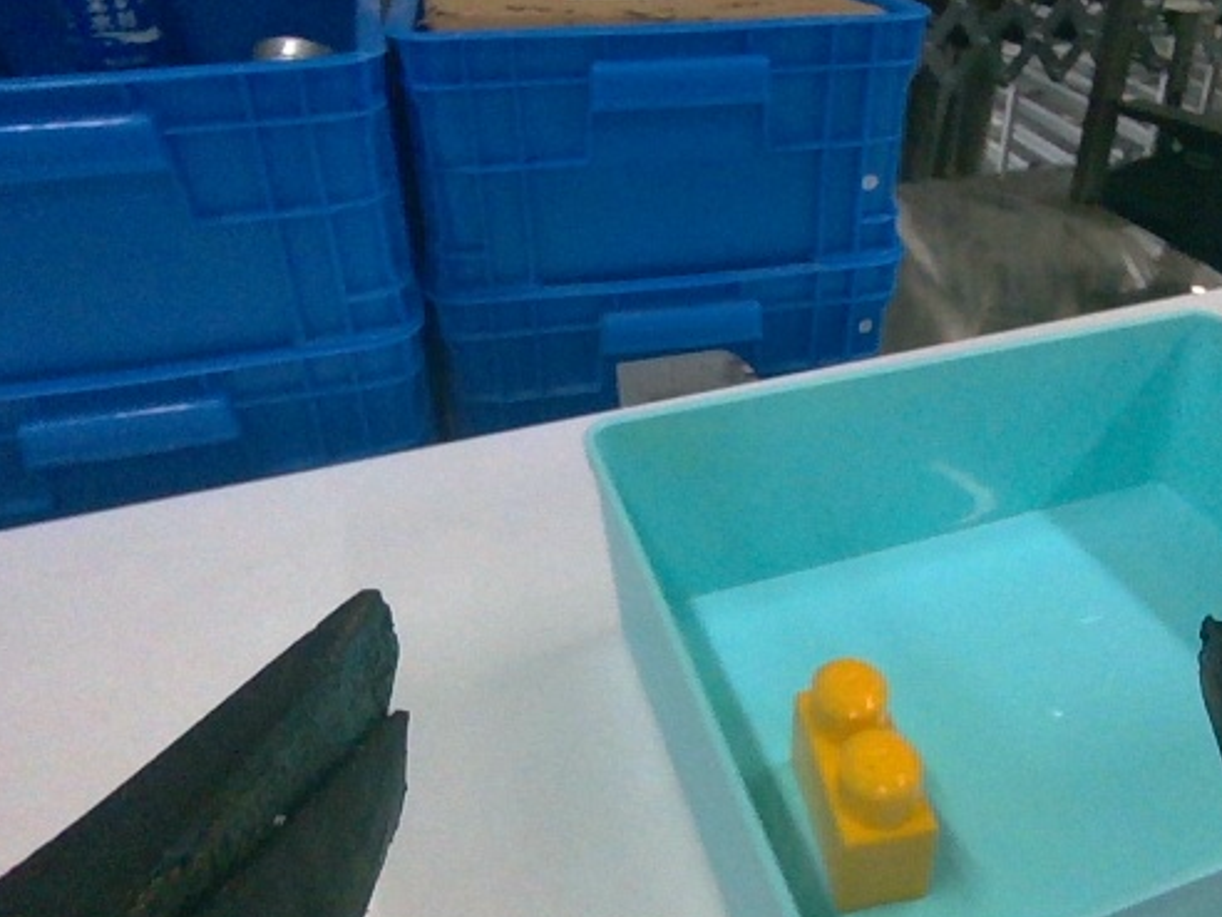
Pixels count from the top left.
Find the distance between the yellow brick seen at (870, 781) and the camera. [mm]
300 mm
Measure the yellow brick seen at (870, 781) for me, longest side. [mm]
76 mm
